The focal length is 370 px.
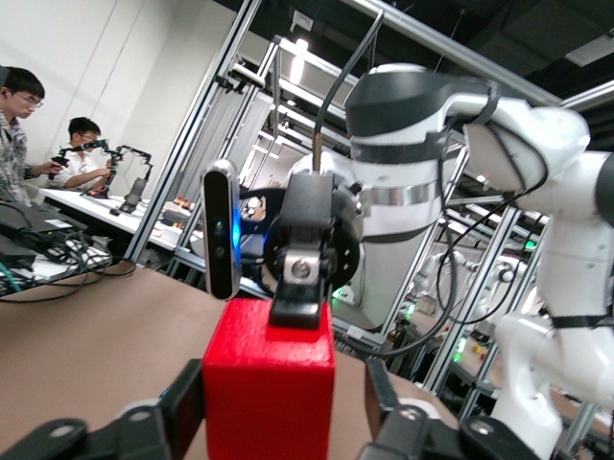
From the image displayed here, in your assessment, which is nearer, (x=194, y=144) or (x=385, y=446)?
(x=385, y=446)

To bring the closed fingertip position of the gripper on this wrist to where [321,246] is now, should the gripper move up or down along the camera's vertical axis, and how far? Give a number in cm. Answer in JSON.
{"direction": "up", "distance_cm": 5.5}

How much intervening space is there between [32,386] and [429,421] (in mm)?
606

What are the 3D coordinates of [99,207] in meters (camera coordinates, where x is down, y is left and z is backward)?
(-0.154, 1.215, -2.130)

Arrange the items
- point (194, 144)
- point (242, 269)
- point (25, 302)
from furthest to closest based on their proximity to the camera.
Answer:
point (194, 144)
point (25, 302)
point (242, 269)

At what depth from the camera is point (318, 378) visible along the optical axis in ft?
0.467

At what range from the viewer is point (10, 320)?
0.642 meters

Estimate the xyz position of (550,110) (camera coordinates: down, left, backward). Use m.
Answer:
(-0.180, -0.349, -0.535)

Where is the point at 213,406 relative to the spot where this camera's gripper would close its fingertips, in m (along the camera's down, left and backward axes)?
(0.006, 0.028, 0.019)

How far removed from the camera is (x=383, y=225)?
0.430 metres

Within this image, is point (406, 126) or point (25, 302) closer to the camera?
point (406, 126)

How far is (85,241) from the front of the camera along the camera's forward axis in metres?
1.192

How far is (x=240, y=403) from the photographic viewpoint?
145 mm

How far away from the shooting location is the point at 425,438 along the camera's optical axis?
0.102 meters

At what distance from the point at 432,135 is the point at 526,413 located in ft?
1.846

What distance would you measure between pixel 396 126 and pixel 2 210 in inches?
43.89

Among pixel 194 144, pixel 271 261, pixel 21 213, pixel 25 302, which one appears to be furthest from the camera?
pixel 194 144

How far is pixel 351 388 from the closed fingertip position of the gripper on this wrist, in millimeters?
946

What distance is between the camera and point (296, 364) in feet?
0.467

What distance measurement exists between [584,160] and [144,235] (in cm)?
122.7

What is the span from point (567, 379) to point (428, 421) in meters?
0.675

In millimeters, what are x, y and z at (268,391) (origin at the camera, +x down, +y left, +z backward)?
(61, 16, -144)

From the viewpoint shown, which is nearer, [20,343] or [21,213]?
[20,343]

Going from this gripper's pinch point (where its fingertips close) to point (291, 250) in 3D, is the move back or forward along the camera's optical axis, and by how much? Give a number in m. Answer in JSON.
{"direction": "forward", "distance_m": 0.022}

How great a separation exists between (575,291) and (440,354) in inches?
35.15

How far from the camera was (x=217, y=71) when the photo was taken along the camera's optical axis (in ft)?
4.197

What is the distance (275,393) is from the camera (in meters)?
0.144
